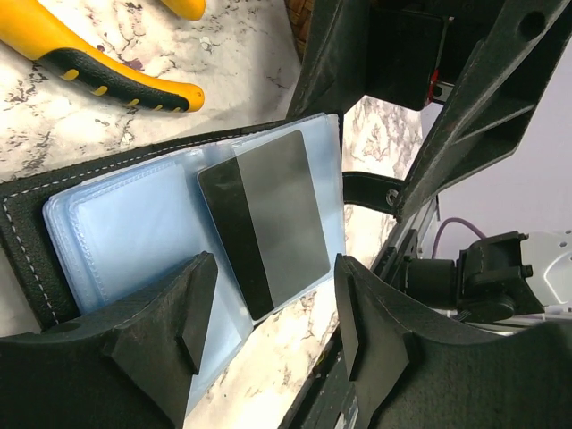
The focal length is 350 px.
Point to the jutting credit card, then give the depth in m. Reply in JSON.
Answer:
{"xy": [268, 214], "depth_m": 0.162}

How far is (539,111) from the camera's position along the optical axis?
0.561m

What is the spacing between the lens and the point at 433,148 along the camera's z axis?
0.135m

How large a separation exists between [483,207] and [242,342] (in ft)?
2.082

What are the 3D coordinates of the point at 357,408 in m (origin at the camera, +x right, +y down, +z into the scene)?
(0.063, 0.176, 0.321)

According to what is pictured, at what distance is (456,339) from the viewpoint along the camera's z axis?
0.200 ft

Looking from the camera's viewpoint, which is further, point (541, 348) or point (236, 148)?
point (236, 148)

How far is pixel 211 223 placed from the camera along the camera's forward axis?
150mm

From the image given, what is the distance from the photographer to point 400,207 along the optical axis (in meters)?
0.141

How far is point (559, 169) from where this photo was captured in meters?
0.579

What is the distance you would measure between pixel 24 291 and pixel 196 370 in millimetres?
59

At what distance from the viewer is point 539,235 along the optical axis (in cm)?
36.1

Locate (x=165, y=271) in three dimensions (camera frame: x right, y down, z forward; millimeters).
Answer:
(-46, 19, 129)

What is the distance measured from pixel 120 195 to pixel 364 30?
0.149 metres

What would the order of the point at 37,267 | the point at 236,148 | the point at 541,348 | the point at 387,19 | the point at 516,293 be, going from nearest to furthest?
the point at 541,348 → the point at 37,267 → the point at 236,148 → the point at 387,19 → the point at 516,293

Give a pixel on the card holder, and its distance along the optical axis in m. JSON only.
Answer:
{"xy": [36, 259], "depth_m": 0.094}

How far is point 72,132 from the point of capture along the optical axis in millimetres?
112

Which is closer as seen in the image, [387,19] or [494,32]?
[494,32]

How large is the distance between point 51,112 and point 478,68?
146 millimetres
